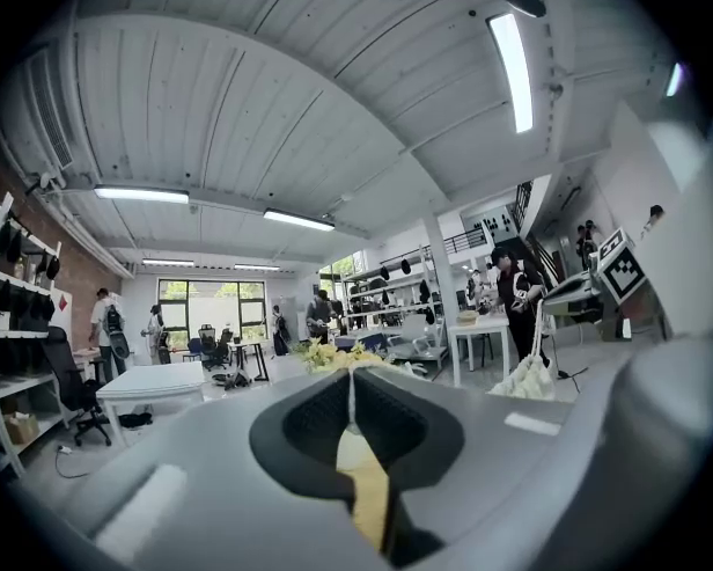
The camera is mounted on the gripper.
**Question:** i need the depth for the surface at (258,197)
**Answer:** approx. 7.5 feet

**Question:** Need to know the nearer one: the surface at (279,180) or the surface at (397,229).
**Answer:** the surface at (279,180)

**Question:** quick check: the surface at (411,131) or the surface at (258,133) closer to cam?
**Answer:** the surface at (258,133)

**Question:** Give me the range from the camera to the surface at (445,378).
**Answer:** approx. 6.9 feet

